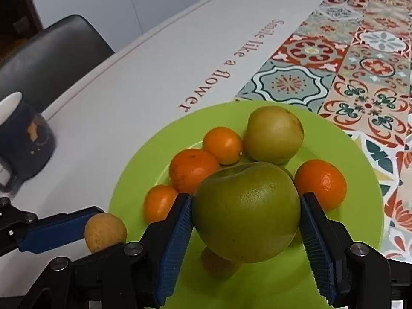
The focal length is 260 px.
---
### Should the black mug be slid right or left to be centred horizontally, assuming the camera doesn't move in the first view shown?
right

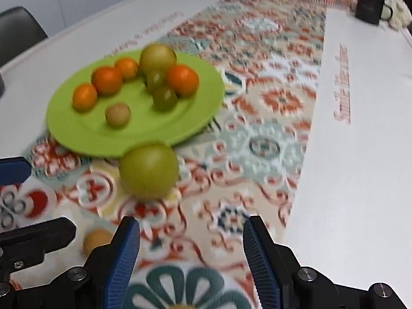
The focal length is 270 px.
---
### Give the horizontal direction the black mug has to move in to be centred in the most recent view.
left

